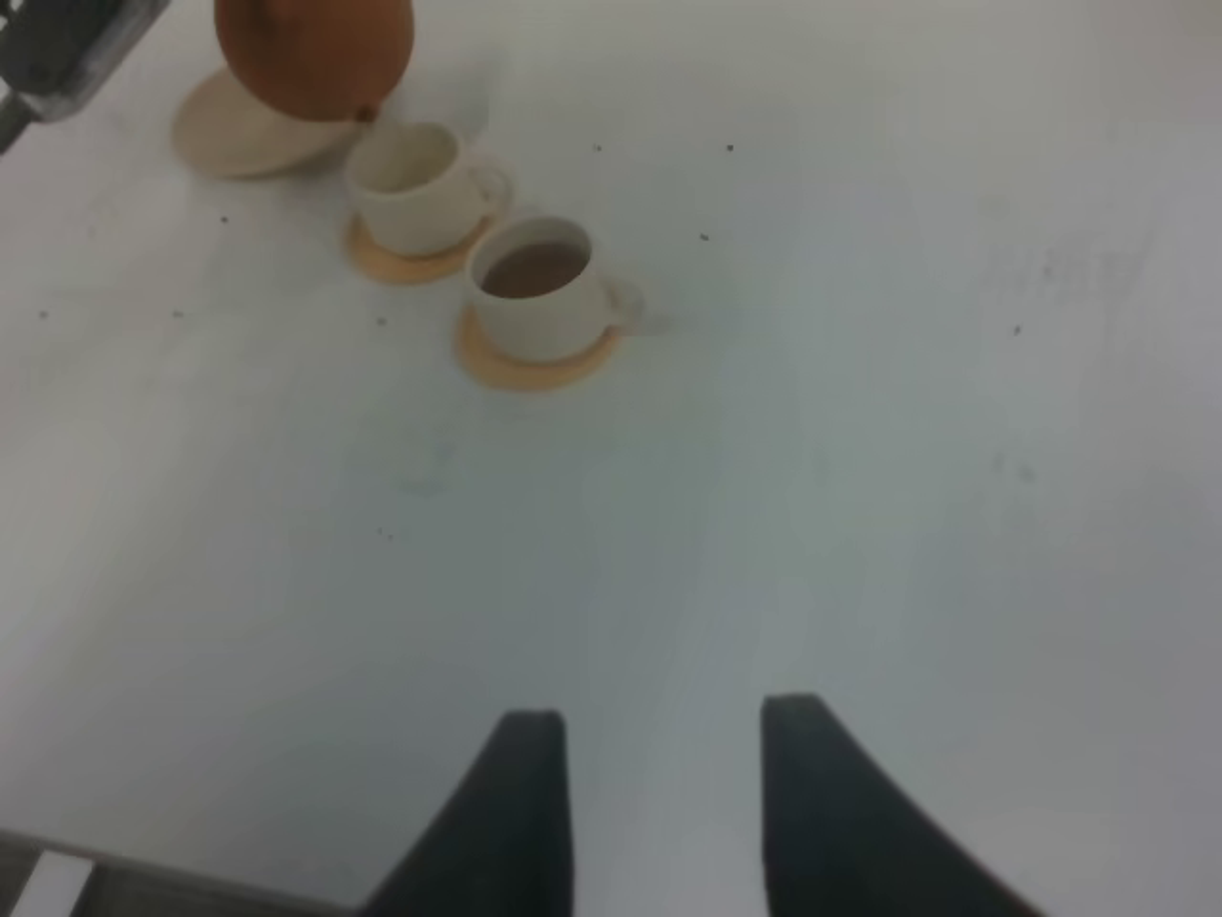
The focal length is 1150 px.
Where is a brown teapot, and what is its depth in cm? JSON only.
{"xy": [316, 58], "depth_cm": 56.6}
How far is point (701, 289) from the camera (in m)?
0.541
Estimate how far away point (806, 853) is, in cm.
9.5
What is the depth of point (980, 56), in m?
0.626
